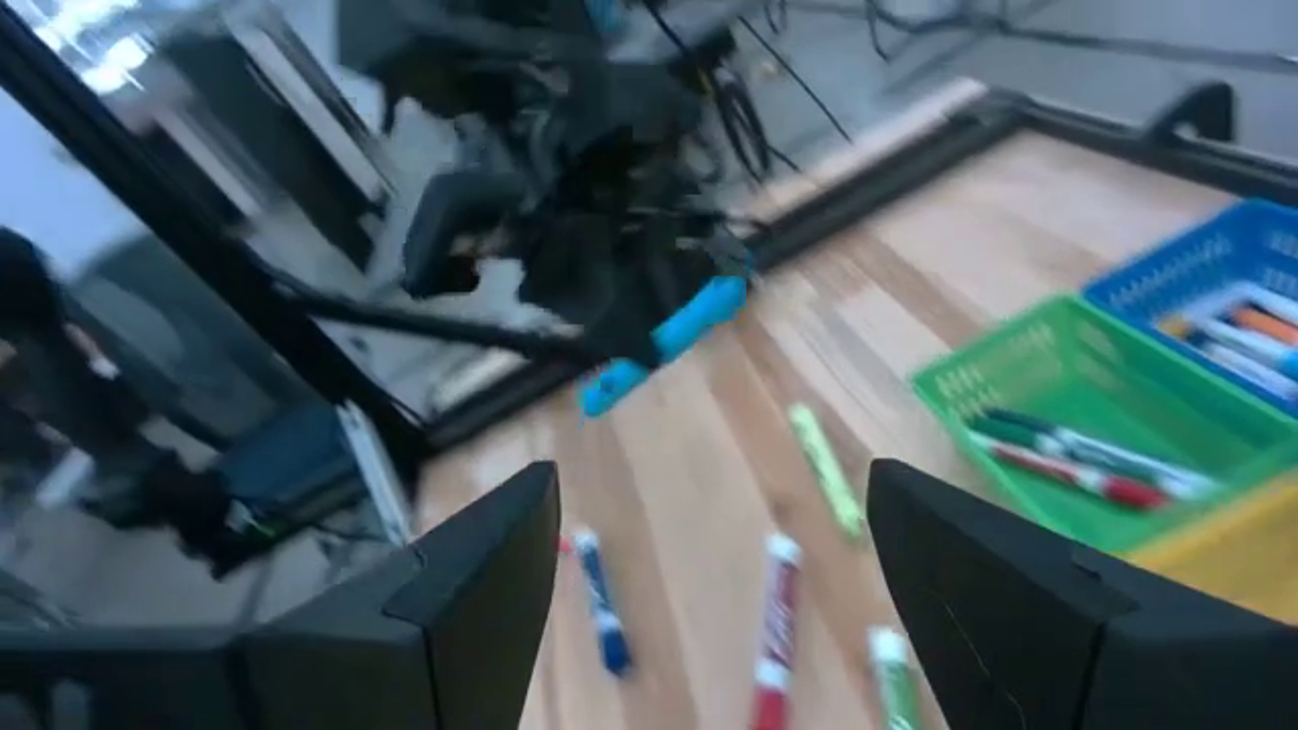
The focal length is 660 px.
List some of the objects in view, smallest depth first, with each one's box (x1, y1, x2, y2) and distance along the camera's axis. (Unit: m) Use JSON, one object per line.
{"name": "yellow plastic bin", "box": [1126, 470, 1298, 625], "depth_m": 0.275}
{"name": "green marker", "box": [868, 627, 921, 730], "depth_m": 0.334}
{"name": "red marker", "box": [971, 434, 1168, 511], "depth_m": 0.342}
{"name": "red marker", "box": [752, 533, 801, 730], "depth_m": 0.360}
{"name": "blue plastic bin", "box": [1083, 201, 1298, 418], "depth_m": 0.384}
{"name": "green plastic bin", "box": [913, 296, 1298, 554], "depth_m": 0.410}
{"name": "green marker", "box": [789, 404, 864, 539], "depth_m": 0.423}
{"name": "blue marker", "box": [572, 529, 631, 677], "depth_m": 0.492}

